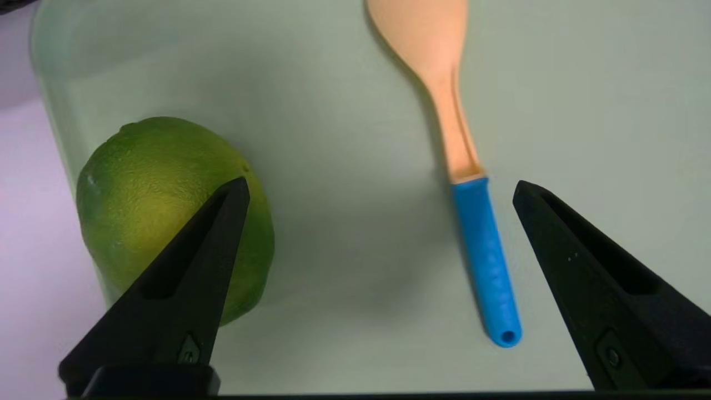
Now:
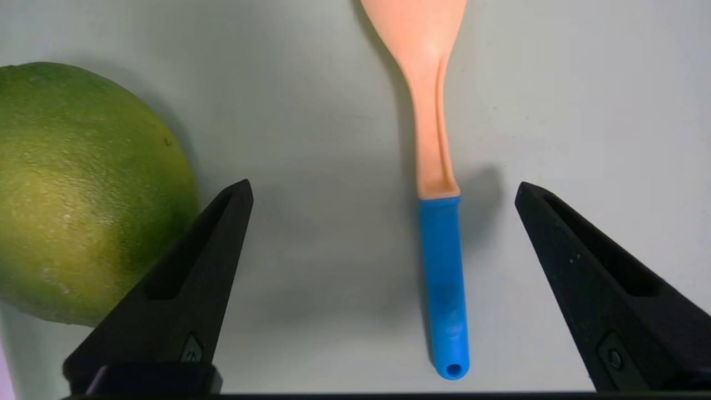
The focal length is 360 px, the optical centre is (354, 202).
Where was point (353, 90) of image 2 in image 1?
[382, 103]
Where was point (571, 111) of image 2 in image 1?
[578, 89]
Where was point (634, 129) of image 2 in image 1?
[641, 94]
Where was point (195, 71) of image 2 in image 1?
[253, 110]
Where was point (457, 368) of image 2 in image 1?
[511, 334]
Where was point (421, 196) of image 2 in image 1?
[452, 182]
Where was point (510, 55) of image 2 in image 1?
[514, 51]
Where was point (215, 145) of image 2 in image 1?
[275, 167]
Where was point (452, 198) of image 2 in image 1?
[480, 179]
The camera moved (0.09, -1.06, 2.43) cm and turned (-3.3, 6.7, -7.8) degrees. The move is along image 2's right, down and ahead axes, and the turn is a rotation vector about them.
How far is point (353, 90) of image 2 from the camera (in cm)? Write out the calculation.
In image 1: (382, 103)
Lens distortion: small
Corrected for the turn = (382, 103) rotated by (3.3, -6.7, 7.8) degrees = (355, 83)
Parallax in y = 83 - 90 = -7 px, too small to triangulate
Estimated depth: about 14.1 cm
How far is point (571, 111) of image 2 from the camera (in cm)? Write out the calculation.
In image 1: (578, 89)
Lens distortion: small
Corrected for the turn = (578, 89) rotated by (3.3, -6.7, 7.8) degrees = (540, 101)
Parallax in x = 540 - 571 = -31 px
Pixels from centre = 540 - 354 = 186 px
Depth = (focal length * move right - pixels from centre * move ahead) / parallax = (360 * 0.09 - 186 * 2.43) / (-31) = (32.4 - 451.98) / (-31) = -419.58 / (-31) = 13.5 cm
